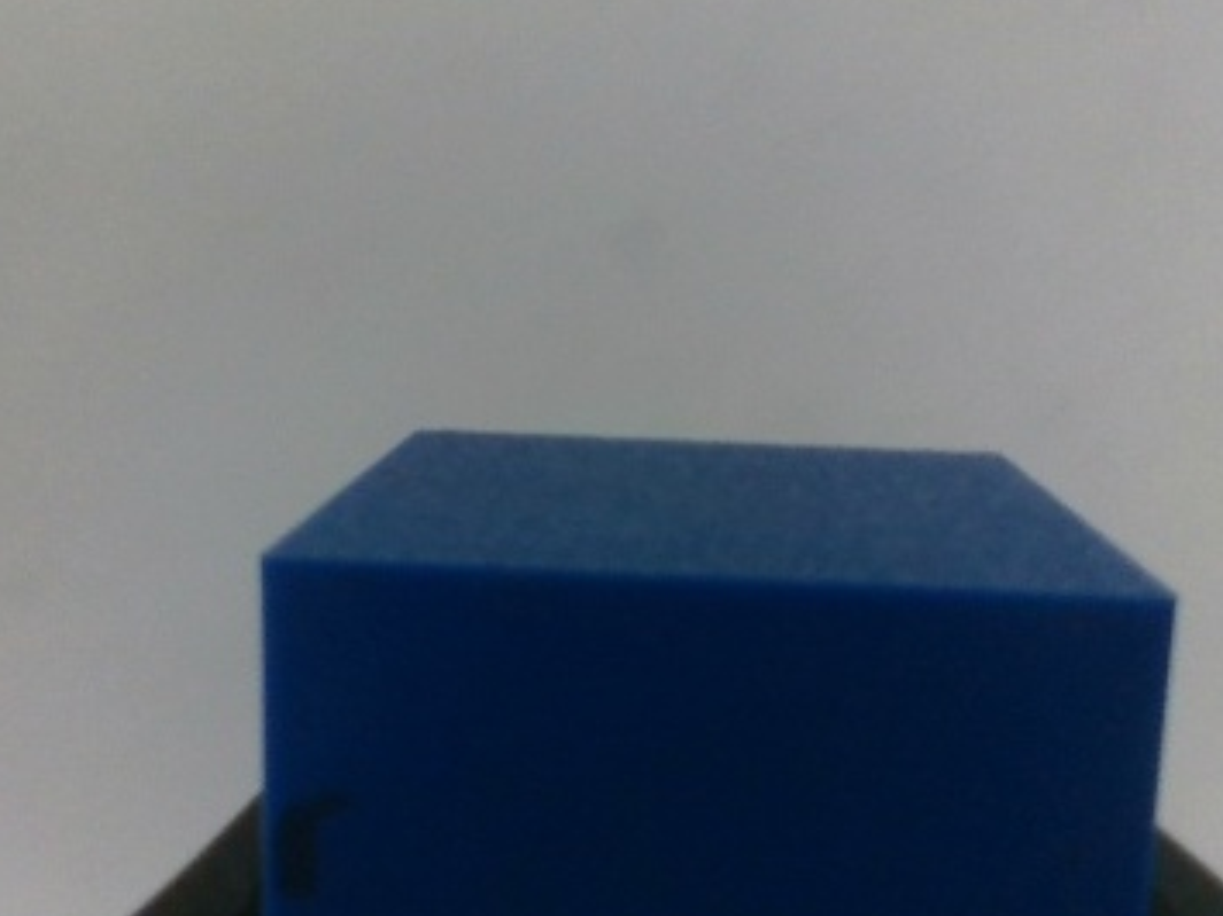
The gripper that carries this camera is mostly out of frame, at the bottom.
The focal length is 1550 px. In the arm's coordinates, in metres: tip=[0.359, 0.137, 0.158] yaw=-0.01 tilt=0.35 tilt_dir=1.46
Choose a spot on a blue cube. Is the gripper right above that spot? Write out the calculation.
Blue cube: at (697, 797)
Spot straight below the gripper: (669, 913)
Gap right in the image ≈ 0.000 m
Gap up in the image ≈ 0.014 m
Image right, in the arm's axes = (cos(yaw), sin(yaw)) = (cos(-0.01), sin(-0.01)) = (1.000, -0.010)
Image up, in the arm's axes = (-sin(yaw), cos(yaw)) = (0.010, 1.000)
Move = gap right × image right + gap up × image up = 0.000 × (1.000, -0.010) + 0.014 × (0.010, 1.000) = (0.000, 0.014) m
New position = tip + move = (0.359, 0.137) + (0.000, 0.014) = (0.359, 0.151) m
Length of the move = √(0.000² + 0.014²) = 0.014 m
Lined up (within 0.02 m)? 0.014 < 0.02, so yes
